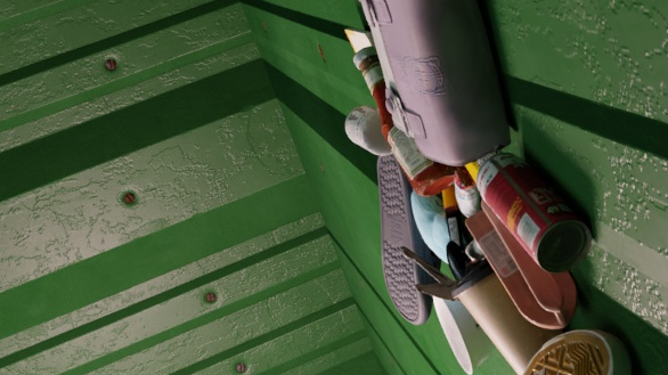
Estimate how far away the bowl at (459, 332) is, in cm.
136.7
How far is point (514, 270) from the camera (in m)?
0.965
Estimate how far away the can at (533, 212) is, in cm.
92.9
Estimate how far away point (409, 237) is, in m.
1.438
